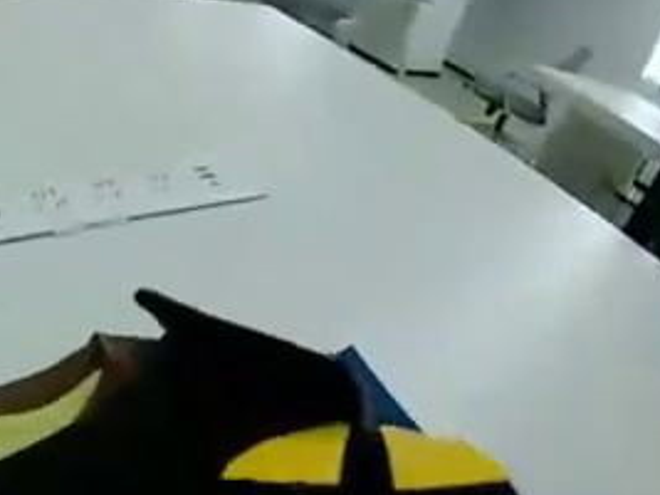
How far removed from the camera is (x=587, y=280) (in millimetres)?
460

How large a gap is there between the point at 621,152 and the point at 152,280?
228.6cm

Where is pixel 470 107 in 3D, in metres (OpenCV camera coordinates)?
(1.122, -1.109, 3.952)

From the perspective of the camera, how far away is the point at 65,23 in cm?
55.9

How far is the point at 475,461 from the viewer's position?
3.86 inches

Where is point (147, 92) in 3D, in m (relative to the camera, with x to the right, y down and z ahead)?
(-0.181, -0.148, 0.473)

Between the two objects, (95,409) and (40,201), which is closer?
(95,409)

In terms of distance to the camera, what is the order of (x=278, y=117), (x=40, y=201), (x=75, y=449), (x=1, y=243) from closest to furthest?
(x=75, y=449), (x=1, y=243), (x=40, y=201), (x=278, y=117)

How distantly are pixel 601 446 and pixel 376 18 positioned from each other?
12.508 feet

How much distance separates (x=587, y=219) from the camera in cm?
59.9

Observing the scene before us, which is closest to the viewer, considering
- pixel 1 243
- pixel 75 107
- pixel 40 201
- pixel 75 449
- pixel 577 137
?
pixel 75 449

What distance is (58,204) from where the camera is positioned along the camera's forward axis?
11.86 inches

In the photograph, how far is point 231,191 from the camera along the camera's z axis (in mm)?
382

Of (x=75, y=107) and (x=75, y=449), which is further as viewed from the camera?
(x=75, y=107)

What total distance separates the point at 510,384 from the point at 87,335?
0.246m

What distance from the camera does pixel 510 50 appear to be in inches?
176.75

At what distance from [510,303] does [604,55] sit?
4555 millimetres

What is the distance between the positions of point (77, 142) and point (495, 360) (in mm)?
341

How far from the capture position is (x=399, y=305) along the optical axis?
340 millimetres

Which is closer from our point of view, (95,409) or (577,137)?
(95,409)

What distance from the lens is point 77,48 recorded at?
0.510 metres

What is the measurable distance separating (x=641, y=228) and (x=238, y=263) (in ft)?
2.490

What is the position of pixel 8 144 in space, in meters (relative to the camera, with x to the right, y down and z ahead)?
(-0.240, -0.071, 0.329)
